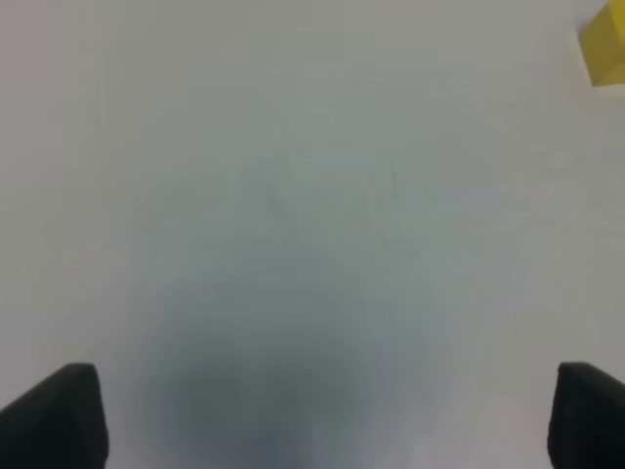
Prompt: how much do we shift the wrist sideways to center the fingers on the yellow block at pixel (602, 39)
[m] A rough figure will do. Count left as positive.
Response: -0.18

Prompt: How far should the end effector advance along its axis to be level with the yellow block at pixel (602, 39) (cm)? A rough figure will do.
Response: 30

